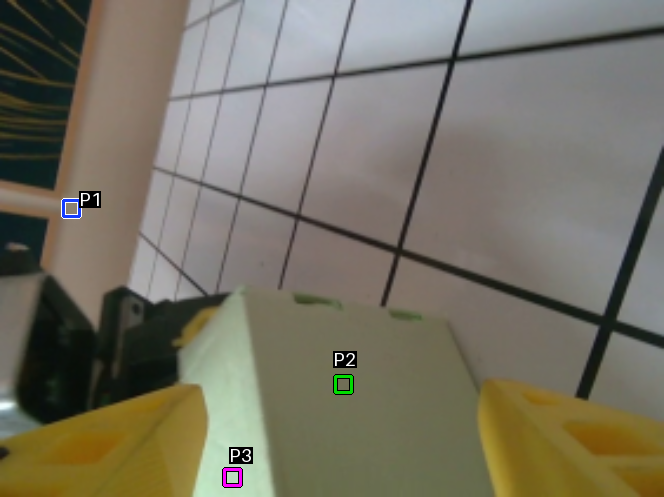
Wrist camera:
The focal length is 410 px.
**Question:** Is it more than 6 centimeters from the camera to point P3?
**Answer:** Yes

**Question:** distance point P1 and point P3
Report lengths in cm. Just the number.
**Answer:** 63.8

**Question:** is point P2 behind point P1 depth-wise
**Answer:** No

